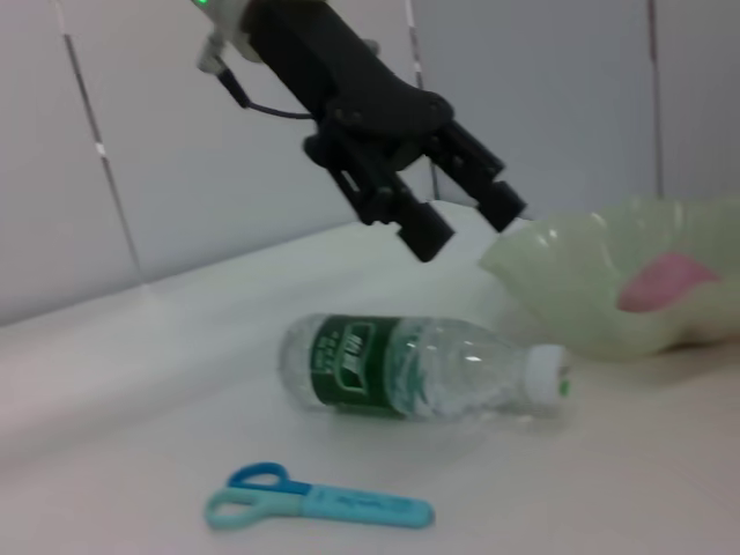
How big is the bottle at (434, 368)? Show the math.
Real span ≈ 17.9 cm
Edges: (279, 364), (563, 372)
Span in pixels = √((563 - 279)² + (372 - 364)²) = 284 px
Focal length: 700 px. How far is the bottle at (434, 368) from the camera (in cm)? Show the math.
Depth = focal length × real span / span in pixels = 700 × 17.9 / 284 = 44.1 cm
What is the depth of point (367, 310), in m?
0.621
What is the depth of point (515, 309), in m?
0.565
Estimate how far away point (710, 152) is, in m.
0.551
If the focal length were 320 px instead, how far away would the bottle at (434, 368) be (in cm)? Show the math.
Depth = focal length × real span / span in pixels = 320 × 17.9 / 284 = 20.2 cm
